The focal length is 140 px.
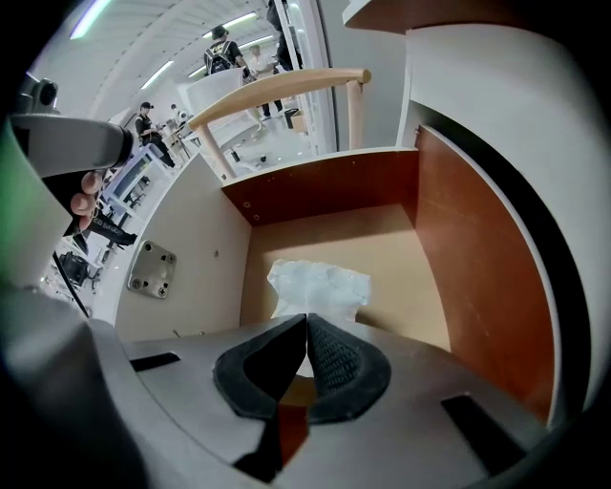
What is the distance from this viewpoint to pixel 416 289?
156mm

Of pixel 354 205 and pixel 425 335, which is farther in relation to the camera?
pixel 354 205

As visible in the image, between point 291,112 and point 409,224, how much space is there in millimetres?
2443

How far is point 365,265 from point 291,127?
2337 mm

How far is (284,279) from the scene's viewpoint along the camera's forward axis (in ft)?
0.425

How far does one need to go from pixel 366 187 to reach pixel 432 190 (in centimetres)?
9.0

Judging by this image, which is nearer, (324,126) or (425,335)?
(425,335)

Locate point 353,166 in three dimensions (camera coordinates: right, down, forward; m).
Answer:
(0.059, -0.099, 0.168)

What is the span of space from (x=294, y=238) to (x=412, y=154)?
20.9 cm

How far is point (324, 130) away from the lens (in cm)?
45.1

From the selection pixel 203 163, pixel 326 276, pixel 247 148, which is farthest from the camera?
pixel 247 148

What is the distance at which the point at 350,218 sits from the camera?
8.98 inches

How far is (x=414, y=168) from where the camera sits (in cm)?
15.6

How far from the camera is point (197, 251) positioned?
13.4 centimetres

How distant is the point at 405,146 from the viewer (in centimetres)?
14.5

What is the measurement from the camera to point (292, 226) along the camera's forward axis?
0.245 metres

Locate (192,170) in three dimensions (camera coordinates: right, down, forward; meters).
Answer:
(-0.135, -0.086, 0.132)

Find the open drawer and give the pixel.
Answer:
(325, 196)
